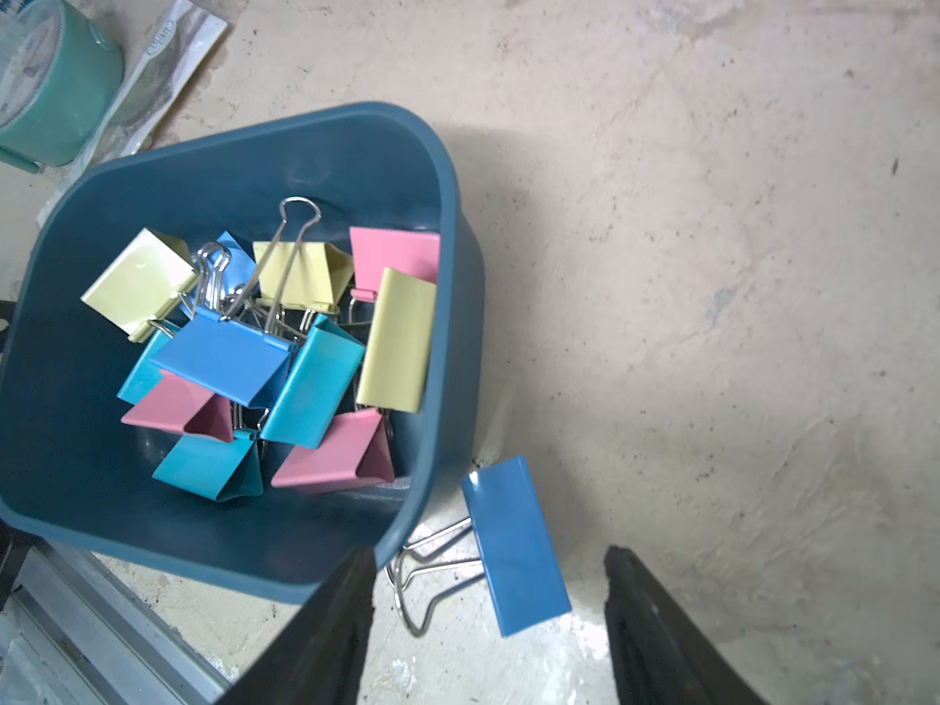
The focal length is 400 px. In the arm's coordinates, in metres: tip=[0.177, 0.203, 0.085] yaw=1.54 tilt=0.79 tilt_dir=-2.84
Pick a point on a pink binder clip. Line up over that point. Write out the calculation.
Pink binder clip: pixel (349, 463)
Going straight down, the gripper lands at: (532, 543)
Error right in the image ≈ -0.077 m
Error up in the image ≈ 0.025 m
Image right, in the arm's axes = (cos(yaw), sin(yaw)) = (cos(1.54), sin(1.54)) = (0.031, 1.000)
Image up, in the arm's axes = (-sin(yaw), cos(yaw)) = (-1.000, 0.031)
Move = error right × image right + error up × image up = -0.077 × (0.031, 1.000) + 0.025 × (-1.000, 0.031) = (-0.027, -0.076) m
Goal = tip + move = (0.177, 0.203) + (-0.027, -0.076) = (0.150, 0.127) m
Distance to move = √((-0.027)² + (-0.076)²) = 0.081 m
Already lined up (within 0.02 m)? 0.081 ≥ 0.02, so no
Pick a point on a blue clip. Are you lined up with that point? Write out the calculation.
Blue clip: pixel (329, 358)
Going straight down, the gripper lands at: (532, 543)
Error right in the image ≈ -0.086 m
Error up in the image ≈ 0.065 m
Image right, in the arm's axes = (cos(yaw), sin(yaw)) = (cos(1.54), sin(1.54)) = (0.031, 1.000)
Image up, in the arm's axes = (-sin(yaw), cos(yaw)) = (-1.000, 0.031)
Move = error right × image right + error up × image up = -0.086 × (0.031, 1.000) + 0.065 × (-1.000, 0.031) = (-0.068, -0.084) m
Goal = tip + move = (0.177, 0.203) + (-0.068, -0.084) = (0.109, 0.119) m
Distance to move = √((-0.068)² + (-0.084)²) = 0.108 m
Lined up (within 0.02 m)? 0.108 ≥ 0.02, so no
